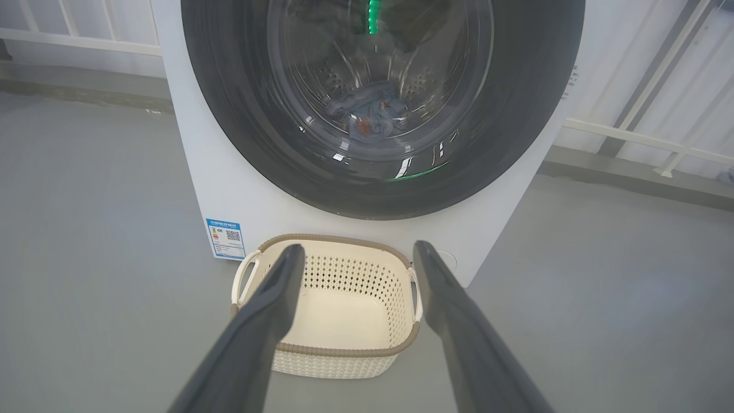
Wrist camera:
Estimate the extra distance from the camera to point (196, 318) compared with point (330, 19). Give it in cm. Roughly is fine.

10

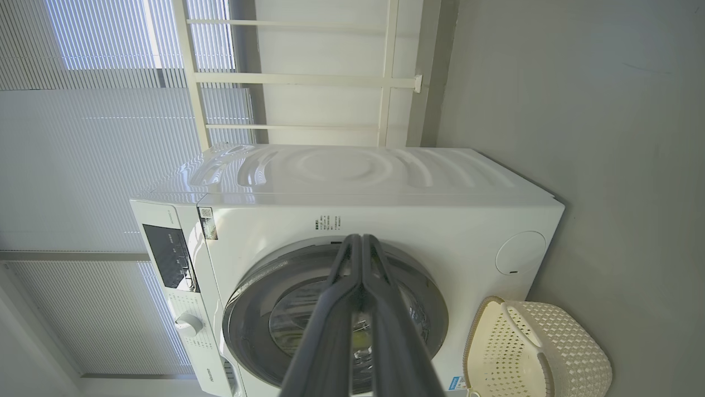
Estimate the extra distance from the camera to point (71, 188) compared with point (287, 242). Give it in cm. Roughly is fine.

90

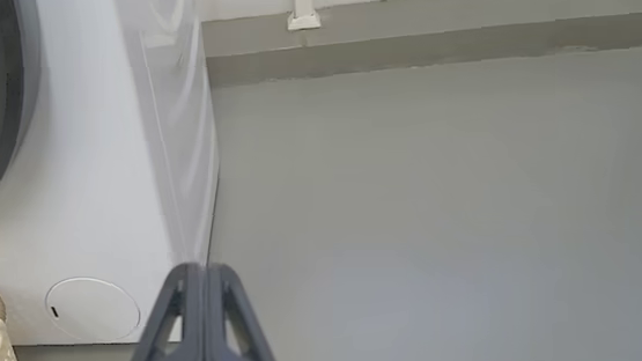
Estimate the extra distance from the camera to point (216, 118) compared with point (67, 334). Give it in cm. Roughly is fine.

51

